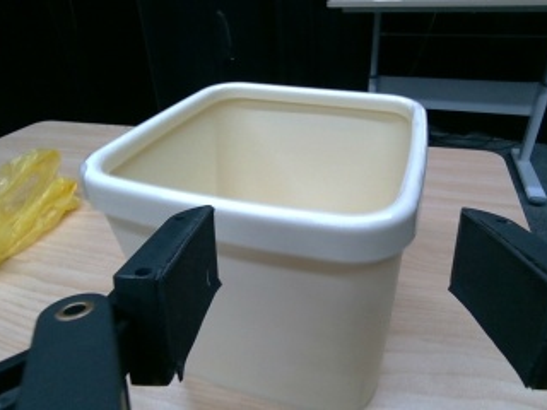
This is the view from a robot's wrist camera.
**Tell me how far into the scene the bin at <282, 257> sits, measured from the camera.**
Roughly 161 millimeters from the viewpoint.

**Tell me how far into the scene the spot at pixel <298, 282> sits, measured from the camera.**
Roughly 166 millimeters from the viewpoint.

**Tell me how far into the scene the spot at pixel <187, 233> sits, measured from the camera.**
Roughly 82 millimeters from the viewpoint.

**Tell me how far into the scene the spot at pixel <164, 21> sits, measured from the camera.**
Roughly 1419 millimeters from the viewpoint.

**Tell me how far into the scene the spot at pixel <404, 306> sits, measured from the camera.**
Roughly 280 millimeters from the viewpoint.

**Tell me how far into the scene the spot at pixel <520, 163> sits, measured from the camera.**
Roughly 1626 millimeters from the viewpoint.

